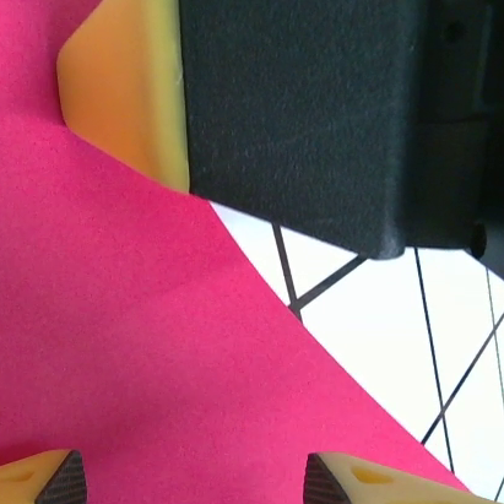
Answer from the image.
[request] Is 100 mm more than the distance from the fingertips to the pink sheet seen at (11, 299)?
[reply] Yes
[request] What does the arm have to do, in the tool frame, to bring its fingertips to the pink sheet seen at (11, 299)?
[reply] 35 mm left, then 31 mm up, then 14 mm forward
